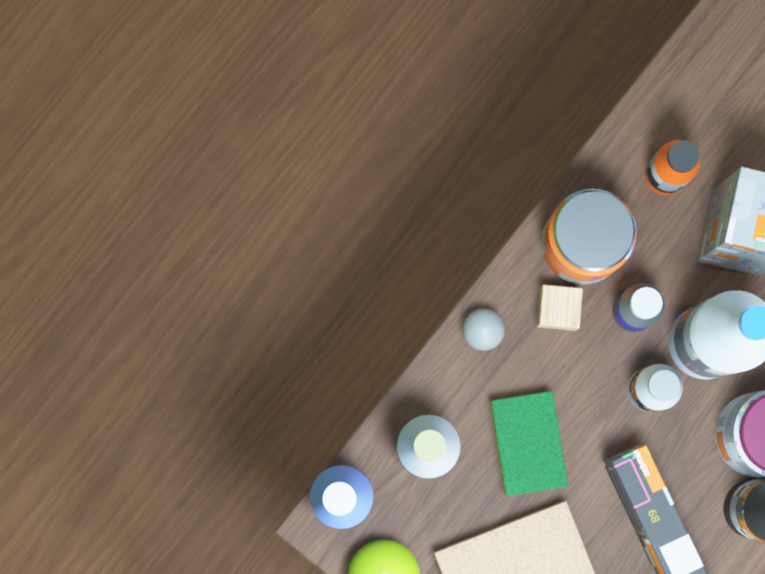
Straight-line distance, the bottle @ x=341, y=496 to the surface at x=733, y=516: 0.42 meters.
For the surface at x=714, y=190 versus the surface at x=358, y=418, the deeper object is the surface at x=358, y=418.
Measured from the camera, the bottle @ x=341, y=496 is 1.89 meters away.
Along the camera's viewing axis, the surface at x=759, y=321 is 1.84 meters out.
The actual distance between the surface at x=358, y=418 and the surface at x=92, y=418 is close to 0.36 meters.
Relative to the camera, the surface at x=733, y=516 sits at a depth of 2.06 meters.
